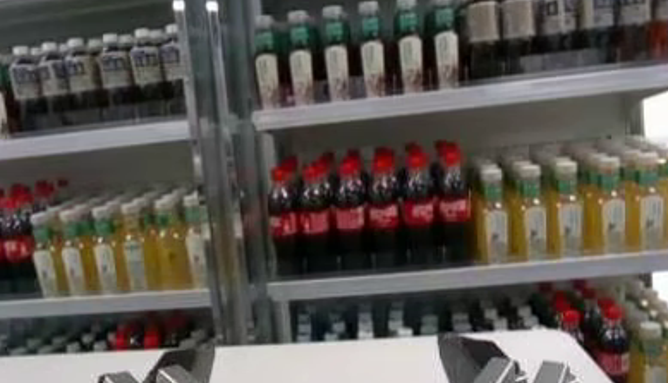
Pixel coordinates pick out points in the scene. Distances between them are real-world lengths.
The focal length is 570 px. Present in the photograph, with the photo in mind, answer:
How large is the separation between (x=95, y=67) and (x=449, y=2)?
29.86 inches

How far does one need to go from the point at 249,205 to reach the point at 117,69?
0.41 meters

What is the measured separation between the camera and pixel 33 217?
1.23 metres

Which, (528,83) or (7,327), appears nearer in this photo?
(528,83)

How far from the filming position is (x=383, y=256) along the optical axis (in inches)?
46.23

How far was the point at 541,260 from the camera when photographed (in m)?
1.14

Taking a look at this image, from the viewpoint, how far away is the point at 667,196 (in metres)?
1.09

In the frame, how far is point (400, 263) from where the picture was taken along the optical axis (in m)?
1.18

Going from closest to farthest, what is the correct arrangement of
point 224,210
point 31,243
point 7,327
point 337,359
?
point 337,359 → point 224,210 → point 31,243 → point 7,327

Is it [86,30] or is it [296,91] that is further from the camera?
[86,30]

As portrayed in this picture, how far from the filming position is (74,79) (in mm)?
1236

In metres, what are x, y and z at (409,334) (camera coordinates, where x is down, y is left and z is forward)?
(0.293, -0.154, 1.158)

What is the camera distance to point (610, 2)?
1.11 meters

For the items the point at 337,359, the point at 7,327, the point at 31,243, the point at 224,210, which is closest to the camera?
the point at 337,359

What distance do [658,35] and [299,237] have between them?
79.3 cm

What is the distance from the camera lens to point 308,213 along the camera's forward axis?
1172 mm

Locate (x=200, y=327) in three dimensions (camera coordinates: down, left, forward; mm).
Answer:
(335, 331, 1377)

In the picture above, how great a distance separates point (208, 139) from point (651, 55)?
0.86 metres

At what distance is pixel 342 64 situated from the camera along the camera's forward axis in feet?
3.85

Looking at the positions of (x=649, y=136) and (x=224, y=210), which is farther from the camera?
(x=649, y=136)

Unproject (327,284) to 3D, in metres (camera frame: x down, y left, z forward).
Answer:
(0.191, 0.015, 1.158)

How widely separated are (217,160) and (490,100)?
535 millimetres

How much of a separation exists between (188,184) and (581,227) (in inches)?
37.92
